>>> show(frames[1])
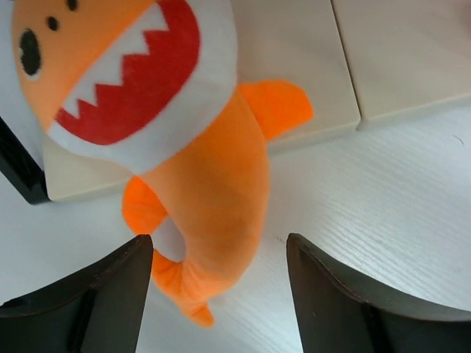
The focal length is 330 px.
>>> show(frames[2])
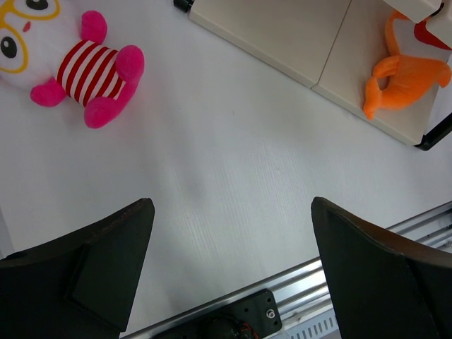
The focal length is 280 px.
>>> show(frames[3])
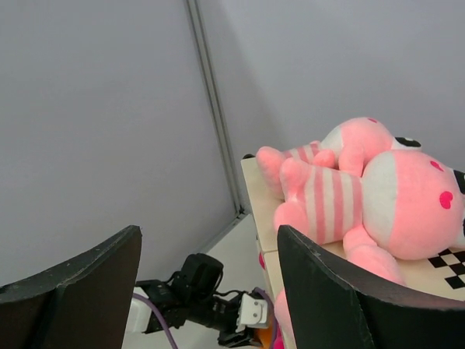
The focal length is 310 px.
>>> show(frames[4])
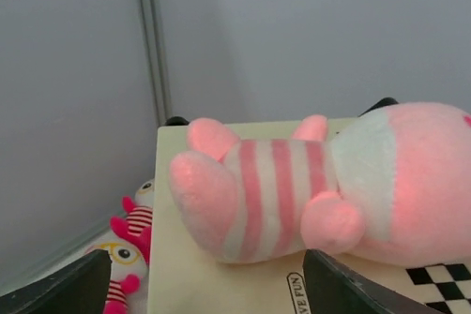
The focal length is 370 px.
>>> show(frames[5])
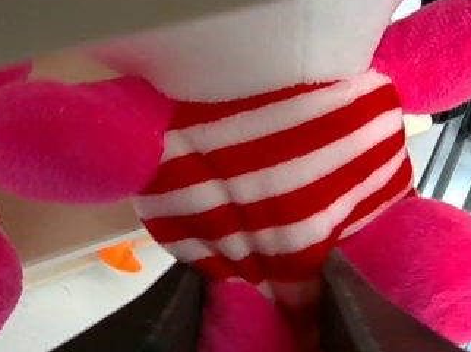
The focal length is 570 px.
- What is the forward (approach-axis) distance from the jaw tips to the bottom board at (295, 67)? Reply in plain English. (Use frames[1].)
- The axial distance from the jaws to the bottom board at (295, 67) is 0.124 meters.
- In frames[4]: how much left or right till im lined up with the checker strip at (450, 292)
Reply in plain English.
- The lateral shift required before the jaws line up with the checker strip at (450, 292) is 0.139 meters to the right.
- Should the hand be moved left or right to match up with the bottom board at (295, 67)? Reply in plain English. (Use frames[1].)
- The bottom board at (295, 67) lies to the gripper's right.
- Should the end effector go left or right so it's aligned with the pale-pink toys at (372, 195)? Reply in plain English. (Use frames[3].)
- The lateral correction needed for the pale-pink toys at (372, 195) is to the right.
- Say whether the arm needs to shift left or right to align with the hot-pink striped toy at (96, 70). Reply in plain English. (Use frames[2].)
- To center on the hot-pink striped toy at (96, 70), the arm must translate left.
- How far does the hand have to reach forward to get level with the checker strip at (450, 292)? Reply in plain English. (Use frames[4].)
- The axial distance from the jaws to the checker strip at (450, 292) is 0.016 meters.
